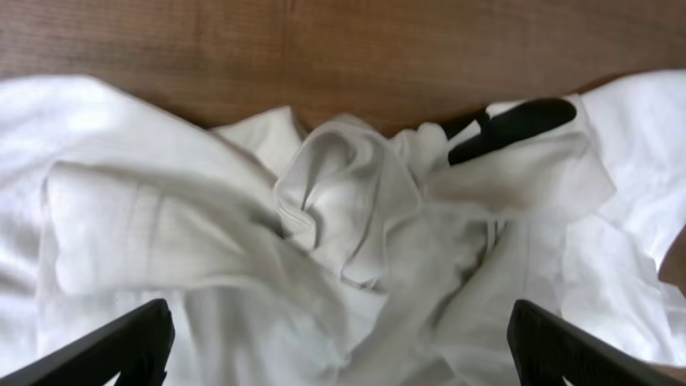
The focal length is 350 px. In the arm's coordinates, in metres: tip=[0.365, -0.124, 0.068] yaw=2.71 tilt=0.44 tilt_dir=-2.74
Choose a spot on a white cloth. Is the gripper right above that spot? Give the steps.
White cloth: at (306, 240)
Spot straight below the gripper: (301, 255)
Offset right in the picture ≈ 0.002 m
Offset up in the picture ≈ 0.006 m
Picture right, in the arm's axes = (cos(yaw), sin(yaw)) = (cos(2.71), sin(2.71)) = (-0.908, 0.418)
Picture up, in the arm's axes = (-sin(yaw), cos(yaw)) = (-0.418, -0.908)
Move = offset right × picture right + offset up × picture up = 0.002 × (-0.908, 0.418) + 0.006 × (-0.418, -0.908) = (-0.004, -0.005) m
Goal = tip + move = (0.365, -0.124) + (-0.004, -0.005) = (0.361, -0.129) m
Distance to move = √((-0.004)² + (-0.005)²) = 0.006 m
Lined up (within 0.02 m)? 0.006 < 0.02, so yes
